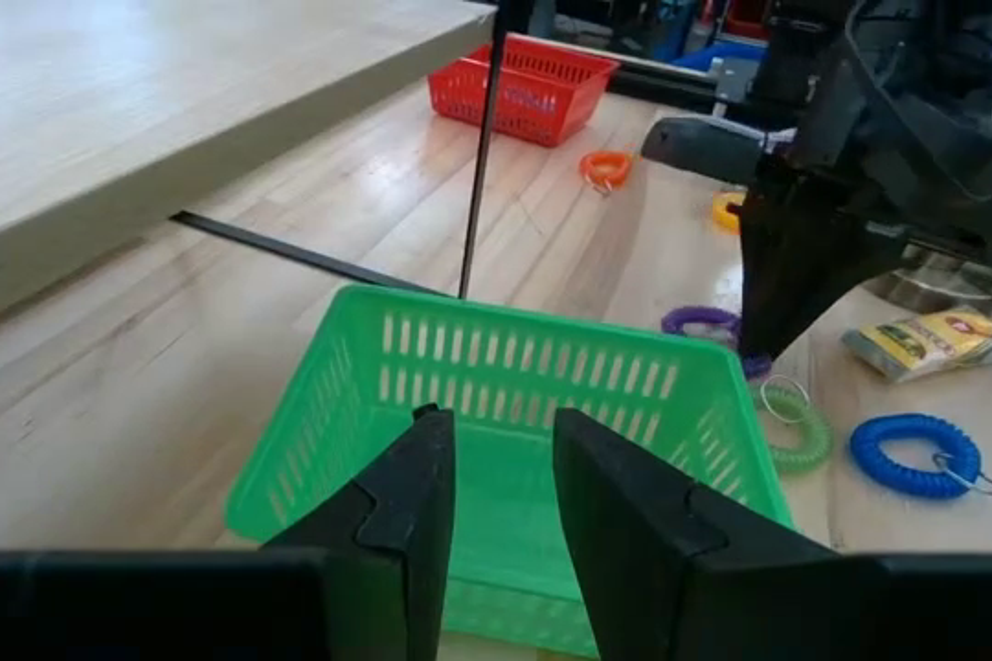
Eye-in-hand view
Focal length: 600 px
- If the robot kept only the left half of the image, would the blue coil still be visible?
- no
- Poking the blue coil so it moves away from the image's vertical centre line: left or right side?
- left
